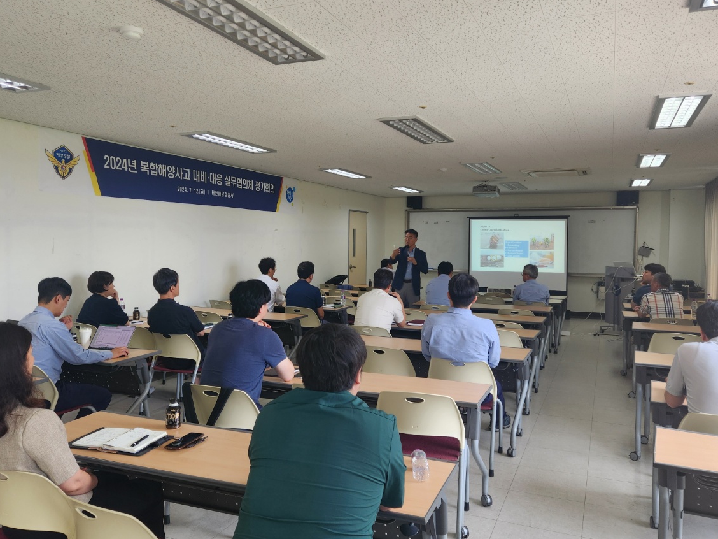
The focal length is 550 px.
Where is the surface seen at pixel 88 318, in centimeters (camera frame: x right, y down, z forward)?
(-258, 46, 522)

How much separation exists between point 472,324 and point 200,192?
5.22m

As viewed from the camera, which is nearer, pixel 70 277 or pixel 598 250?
pixel 70 277

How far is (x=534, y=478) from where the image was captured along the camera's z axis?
3.75 meters

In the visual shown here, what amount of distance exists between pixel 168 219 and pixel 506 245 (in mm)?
8086

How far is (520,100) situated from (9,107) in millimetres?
4284

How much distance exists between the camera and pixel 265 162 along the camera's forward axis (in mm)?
7900

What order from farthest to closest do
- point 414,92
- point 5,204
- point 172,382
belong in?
point 172,382 > point 5,204 > point 414,92

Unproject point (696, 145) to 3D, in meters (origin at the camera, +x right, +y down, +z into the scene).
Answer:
(3.85, -1.41, 6.30)

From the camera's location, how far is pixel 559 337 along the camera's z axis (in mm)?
8654

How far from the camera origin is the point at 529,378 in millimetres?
4992

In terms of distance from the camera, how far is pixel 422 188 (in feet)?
37.8

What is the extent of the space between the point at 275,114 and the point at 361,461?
3.95 metres

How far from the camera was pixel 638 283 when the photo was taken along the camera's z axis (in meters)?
10.3

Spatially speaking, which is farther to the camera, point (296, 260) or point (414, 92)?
point (296, 260)

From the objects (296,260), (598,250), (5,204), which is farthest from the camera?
(598,250)

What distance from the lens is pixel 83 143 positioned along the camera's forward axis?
5938 mm

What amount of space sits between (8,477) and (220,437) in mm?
794

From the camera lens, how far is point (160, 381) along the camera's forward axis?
636cm

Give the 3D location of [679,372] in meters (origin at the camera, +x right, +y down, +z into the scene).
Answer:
(1.69, 0.54, 2.92)

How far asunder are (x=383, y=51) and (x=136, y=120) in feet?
9.84

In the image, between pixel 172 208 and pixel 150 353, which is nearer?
pixel 150 353

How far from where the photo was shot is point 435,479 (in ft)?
6.47
